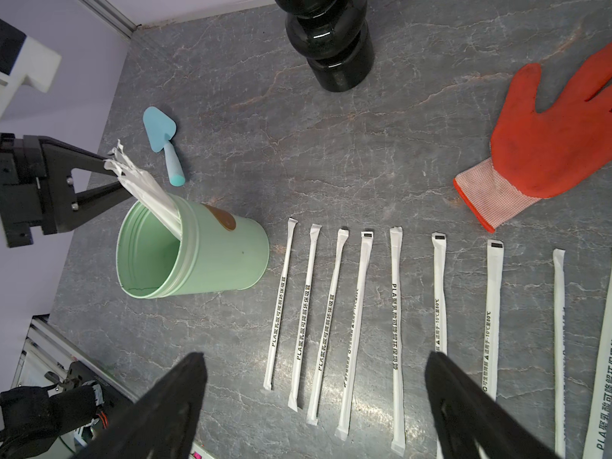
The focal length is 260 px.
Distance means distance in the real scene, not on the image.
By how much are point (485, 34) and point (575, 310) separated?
12.08 inches

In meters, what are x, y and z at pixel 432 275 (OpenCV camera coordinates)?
(0.147, 0.049, 0.297)

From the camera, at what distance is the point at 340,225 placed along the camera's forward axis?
35.3 cm

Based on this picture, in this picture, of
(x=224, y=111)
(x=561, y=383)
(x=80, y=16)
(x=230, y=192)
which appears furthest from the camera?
(x=80, y=16)

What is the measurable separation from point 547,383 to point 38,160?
47.0 centimetres

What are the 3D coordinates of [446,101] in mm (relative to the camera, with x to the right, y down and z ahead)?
(177, -150, 316)

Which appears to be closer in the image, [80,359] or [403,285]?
[403,285]

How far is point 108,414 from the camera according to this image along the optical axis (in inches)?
18.98

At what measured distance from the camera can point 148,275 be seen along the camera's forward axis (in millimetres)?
312

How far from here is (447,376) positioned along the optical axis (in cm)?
8.1

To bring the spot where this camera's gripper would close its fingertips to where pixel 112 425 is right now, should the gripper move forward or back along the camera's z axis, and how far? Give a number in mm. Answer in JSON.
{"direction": "back", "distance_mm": 30}

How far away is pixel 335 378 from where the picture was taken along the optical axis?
0.326 metres

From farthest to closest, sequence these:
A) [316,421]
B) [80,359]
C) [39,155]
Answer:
[80,359]
[316,421]
[39,155]

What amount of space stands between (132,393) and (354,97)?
0.599 metres

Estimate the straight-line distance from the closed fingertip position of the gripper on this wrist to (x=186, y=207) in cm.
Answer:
23.0

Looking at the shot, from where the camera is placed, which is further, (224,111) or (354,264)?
(224,111)

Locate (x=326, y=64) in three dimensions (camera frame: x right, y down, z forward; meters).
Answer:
(0.028, -0.203, 0.334)

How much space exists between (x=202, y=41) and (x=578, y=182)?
0.649m

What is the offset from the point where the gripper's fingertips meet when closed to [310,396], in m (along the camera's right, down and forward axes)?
(0.003, 0.152, 0.241)

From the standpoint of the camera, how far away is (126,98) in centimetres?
62.5

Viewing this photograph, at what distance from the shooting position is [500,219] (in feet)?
0.890

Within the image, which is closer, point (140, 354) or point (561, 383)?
point (561, 383)

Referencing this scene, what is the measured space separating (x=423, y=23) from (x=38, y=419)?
0.775 m

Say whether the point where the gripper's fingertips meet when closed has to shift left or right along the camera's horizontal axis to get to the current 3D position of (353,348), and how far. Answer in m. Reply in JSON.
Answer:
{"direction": "right", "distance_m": 0.056}

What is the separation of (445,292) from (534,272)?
85mm

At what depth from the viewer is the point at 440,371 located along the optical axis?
0.280 ft

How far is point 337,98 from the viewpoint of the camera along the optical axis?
382 mm
